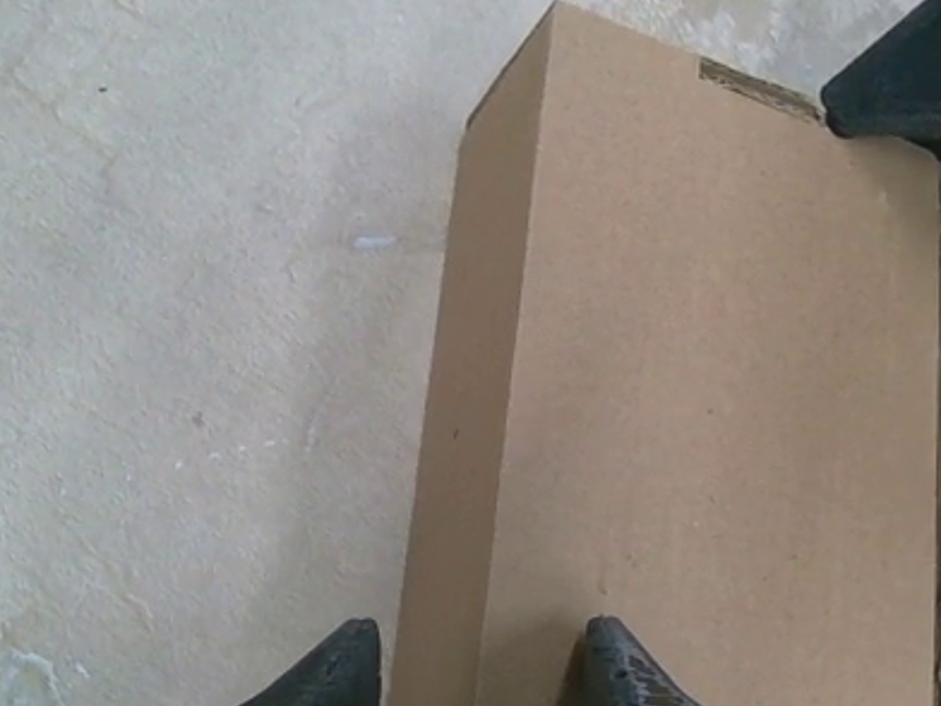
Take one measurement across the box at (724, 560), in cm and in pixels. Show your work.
True span ≈ 10.4 cm
Edge pixels: (413, 520), (939, 589)
Span in the image = √((939 − 413)² + (589 − 520)²) = 531 px
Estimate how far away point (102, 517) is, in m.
0.172
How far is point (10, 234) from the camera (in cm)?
17.2
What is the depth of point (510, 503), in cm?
14.9
